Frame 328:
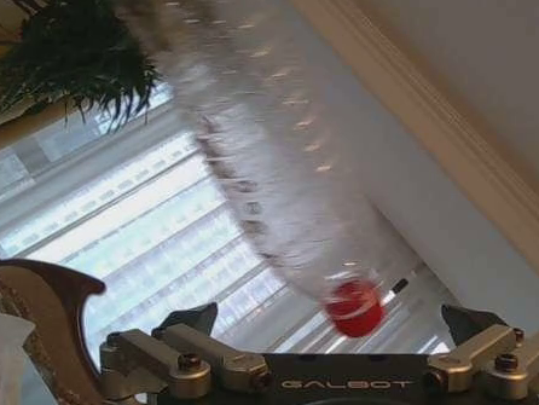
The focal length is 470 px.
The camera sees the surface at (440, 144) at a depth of 1.84 m.
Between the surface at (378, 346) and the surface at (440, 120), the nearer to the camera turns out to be the surface at (440, 120).
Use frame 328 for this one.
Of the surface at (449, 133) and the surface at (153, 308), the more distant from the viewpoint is the surface at (153, 308).
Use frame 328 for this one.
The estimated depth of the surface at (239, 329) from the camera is 2.40 m.
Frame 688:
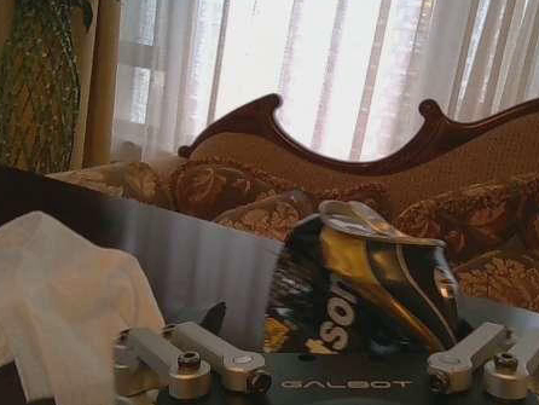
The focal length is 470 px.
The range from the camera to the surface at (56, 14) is 1.83 m.
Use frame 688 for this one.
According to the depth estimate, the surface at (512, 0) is 1.89 m from the camera.
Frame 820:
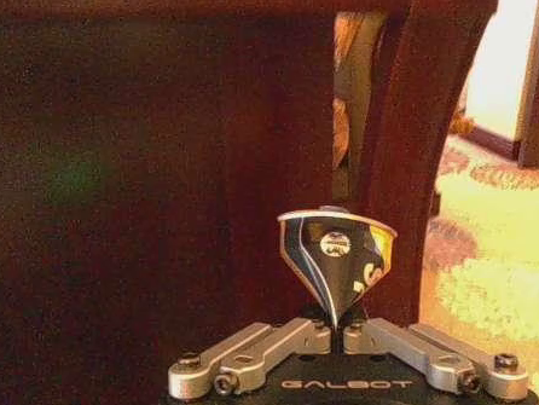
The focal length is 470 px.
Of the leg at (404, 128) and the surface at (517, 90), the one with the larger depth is the surface at (517, 90).
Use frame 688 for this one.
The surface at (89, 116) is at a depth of 2.57 m.
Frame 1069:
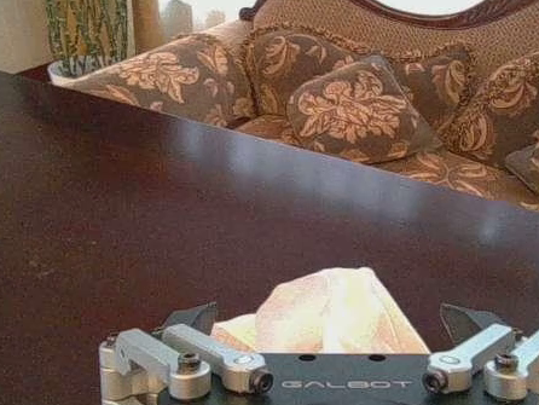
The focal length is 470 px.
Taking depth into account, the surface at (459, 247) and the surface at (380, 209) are 0.07 m apart.
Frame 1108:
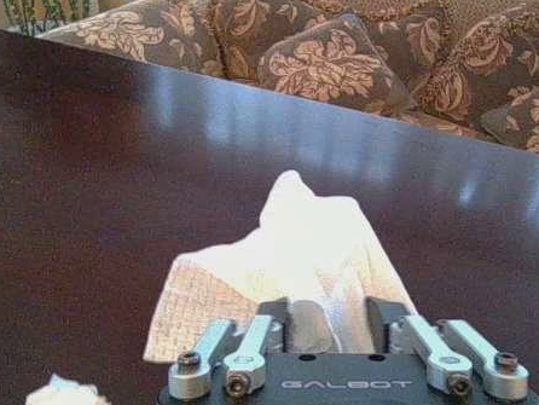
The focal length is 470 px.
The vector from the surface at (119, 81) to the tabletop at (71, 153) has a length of 0.12 m.
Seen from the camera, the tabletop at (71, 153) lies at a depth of 0.34 m.
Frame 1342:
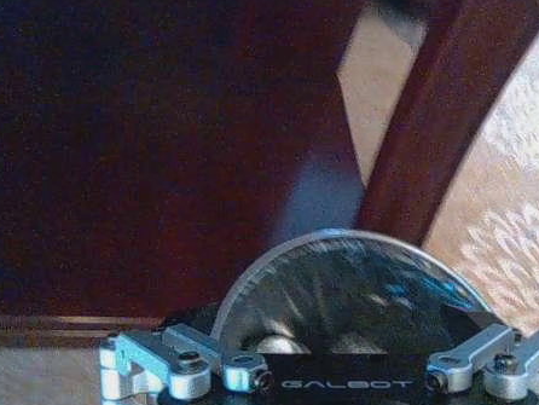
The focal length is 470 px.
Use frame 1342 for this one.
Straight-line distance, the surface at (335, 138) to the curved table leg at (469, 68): 0.38 m.
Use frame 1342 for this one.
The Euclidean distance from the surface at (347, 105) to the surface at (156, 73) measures 0.36 m.
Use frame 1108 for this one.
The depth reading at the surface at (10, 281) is 0.24 m.
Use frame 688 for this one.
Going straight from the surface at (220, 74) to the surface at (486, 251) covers 1.62 m.
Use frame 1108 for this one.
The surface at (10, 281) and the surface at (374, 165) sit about 0.24 m from each other.
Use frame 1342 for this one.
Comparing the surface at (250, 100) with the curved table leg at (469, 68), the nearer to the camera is the curved table leg at (469, 68).
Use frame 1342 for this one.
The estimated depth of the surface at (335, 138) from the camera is 0.71 m.
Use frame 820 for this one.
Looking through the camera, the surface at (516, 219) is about 1.48 m away.
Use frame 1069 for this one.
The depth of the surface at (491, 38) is 1.36 m.
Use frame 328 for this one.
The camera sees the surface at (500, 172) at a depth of 1.79 m.
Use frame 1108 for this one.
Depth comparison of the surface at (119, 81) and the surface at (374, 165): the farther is the surface at (119, 81).
